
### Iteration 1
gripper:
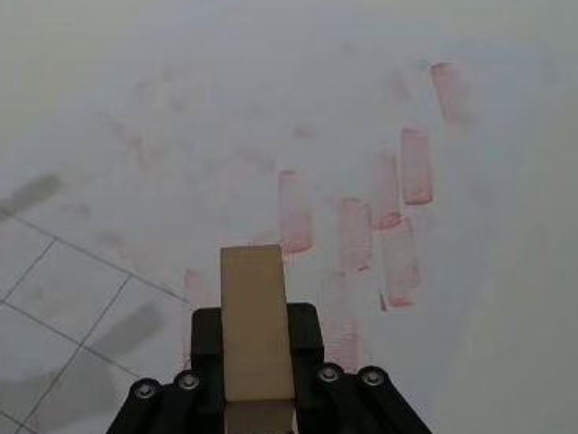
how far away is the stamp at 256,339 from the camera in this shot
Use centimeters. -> Close to 16.3 centimetres.
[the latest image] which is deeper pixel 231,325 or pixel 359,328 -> Pixel 359,328 is more distant.
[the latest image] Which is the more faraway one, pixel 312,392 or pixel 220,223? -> Pixel 220,223, it's more distant.

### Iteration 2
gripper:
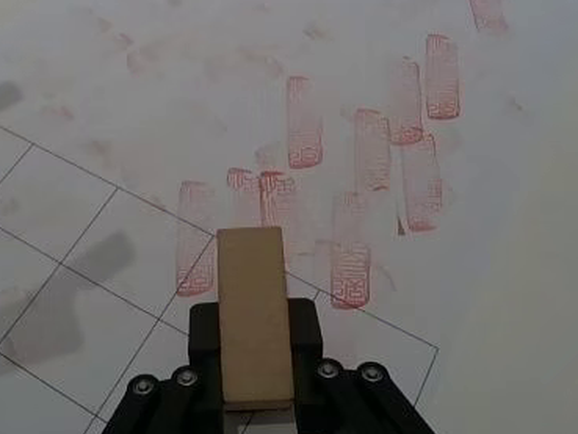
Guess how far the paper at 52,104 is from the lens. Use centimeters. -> It's 21.5 centimetres away.
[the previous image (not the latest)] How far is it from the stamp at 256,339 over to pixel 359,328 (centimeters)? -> Straight line: 8.3 centimetres.
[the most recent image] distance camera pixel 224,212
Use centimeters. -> Pixel 224,212 sits about 19.8 centimetres away.
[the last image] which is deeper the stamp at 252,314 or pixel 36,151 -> Pixel 36,151 is more distant.
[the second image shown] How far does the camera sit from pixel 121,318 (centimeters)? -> It's roughly 18.7 centimetres from the lens.
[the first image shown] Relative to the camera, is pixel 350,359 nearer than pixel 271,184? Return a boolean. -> true
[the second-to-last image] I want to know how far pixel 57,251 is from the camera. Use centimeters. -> Depth: 26.0 centimetres.
